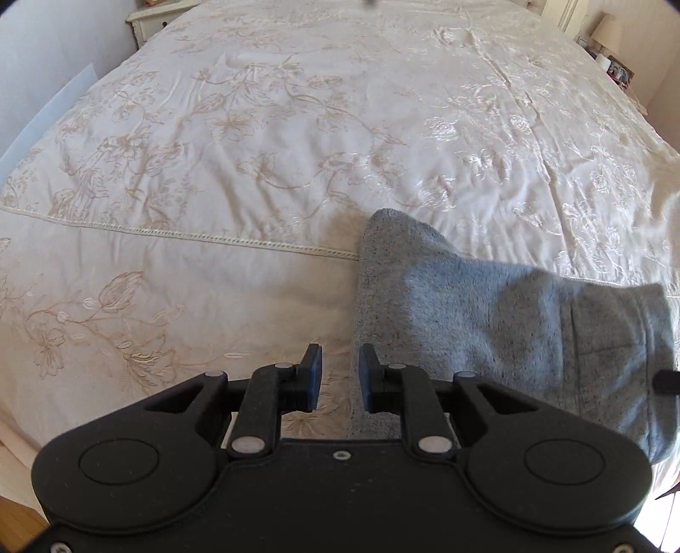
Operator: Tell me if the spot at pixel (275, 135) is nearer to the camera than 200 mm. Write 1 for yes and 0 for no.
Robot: 0
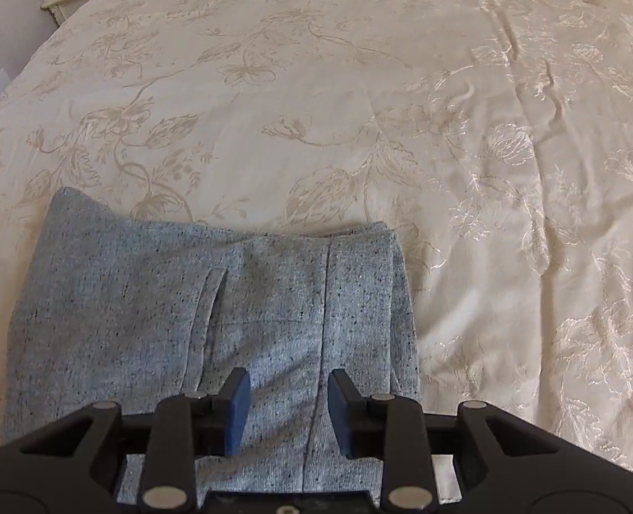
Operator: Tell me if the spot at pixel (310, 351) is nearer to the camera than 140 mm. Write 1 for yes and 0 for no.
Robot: 0
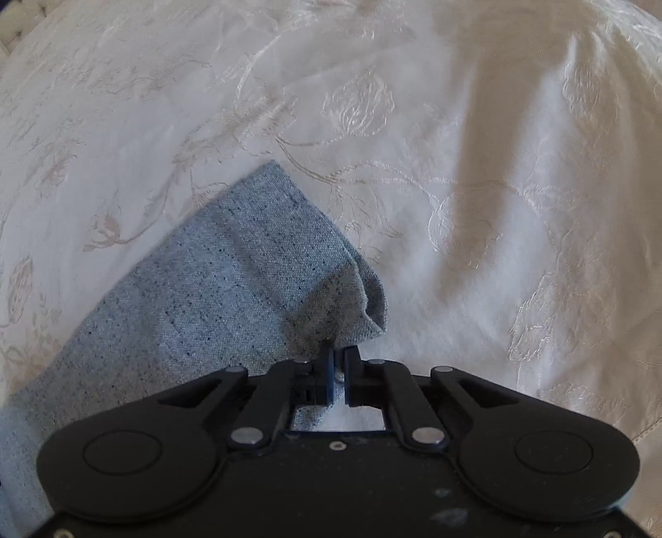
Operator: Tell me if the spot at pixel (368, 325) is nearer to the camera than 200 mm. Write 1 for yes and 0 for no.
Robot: 1
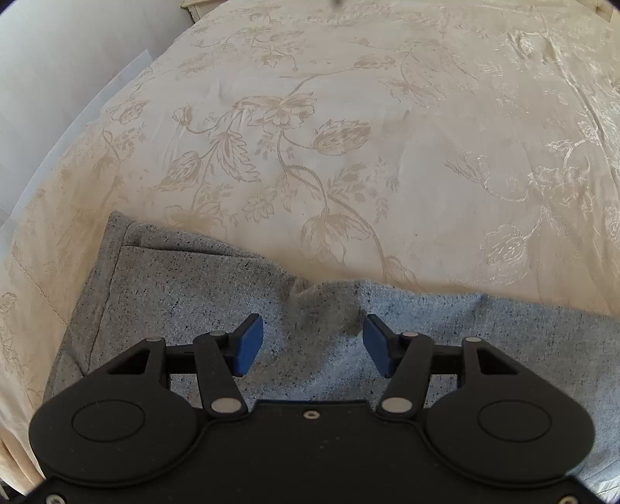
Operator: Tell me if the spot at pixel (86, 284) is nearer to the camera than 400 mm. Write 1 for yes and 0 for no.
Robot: 1
